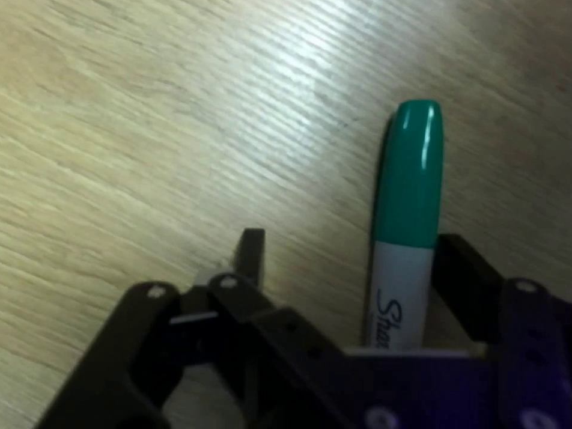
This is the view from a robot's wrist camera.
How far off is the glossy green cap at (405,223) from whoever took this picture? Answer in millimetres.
I'd say 148mm.

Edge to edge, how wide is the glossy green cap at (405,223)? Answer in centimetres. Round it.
I'd estimate 2cm.

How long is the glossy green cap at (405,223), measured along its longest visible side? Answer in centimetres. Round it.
Roughly 5cm at its longest.

